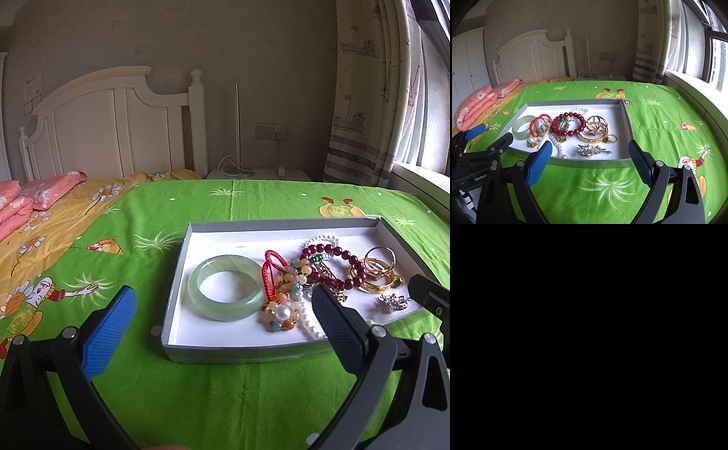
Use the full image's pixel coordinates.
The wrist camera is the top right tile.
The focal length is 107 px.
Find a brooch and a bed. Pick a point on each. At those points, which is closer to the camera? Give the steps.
Brooch: pixel (593, 150), depth ≈ 17.4 cm
Bed: pixel (659, 107), depth ≈ 27.9 cm
Depths: 17.4 < 27.9
Answer: brooch
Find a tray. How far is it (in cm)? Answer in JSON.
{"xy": [590, 163], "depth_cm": 14.4}
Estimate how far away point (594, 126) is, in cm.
23.0
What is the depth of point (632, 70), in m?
1.013
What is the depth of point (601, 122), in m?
0.242
